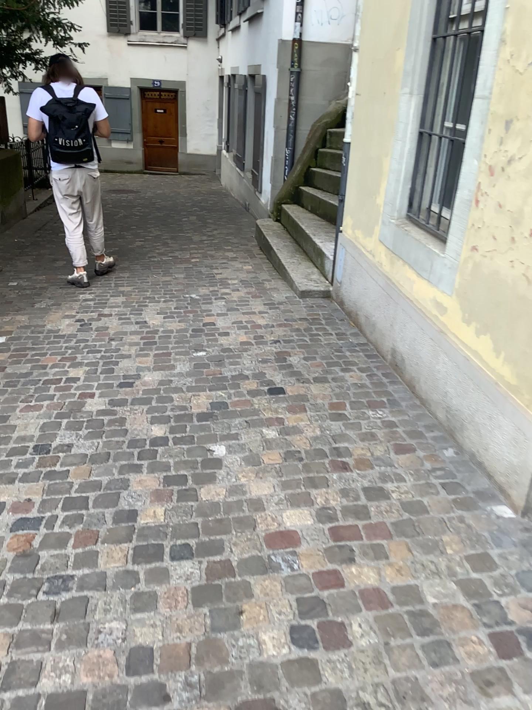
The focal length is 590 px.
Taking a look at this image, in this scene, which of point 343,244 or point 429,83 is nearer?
point 429,83

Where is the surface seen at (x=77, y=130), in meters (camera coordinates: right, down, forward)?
(-1.42, -1.64, 4.44)

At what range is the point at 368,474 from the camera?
235cm

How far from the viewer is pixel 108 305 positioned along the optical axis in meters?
4.45

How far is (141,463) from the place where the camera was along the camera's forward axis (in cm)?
244

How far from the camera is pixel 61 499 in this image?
2.21 metres

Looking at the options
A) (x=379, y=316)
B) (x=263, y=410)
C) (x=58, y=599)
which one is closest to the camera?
(x=58, y=599)

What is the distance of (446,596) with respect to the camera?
1.75 meters

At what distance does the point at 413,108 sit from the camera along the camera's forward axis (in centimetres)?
327

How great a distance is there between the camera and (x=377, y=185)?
3.72 metres

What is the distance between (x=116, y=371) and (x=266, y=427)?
3.41 ft

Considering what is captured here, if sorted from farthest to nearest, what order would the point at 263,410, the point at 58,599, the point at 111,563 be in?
1. the point at 263,410
2. the point at 111,563
3. the point at 58,599

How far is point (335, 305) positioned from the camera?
4367 mm

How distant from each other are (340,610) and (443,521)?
0.57 metres

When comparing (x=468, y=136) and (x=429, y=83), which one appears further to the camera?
(x=429, y=83)

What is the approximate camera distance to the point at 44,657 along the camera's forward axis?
155cm

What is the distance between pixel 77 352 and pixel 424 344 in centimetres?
203

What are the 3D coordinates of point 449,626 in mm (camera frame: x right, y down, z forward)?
(516, 783, 1647)

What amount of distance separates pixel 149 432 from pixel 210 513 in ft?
2.18

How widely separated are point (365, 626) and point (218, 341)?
2.30 metres

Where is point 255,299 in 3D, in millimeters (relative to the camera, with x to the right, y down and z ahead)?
(-78, -372, 4582)

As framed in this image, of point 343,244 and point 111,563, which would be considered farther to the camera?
point 343,244

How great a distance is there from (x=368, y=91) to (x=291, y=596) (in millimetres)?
3034
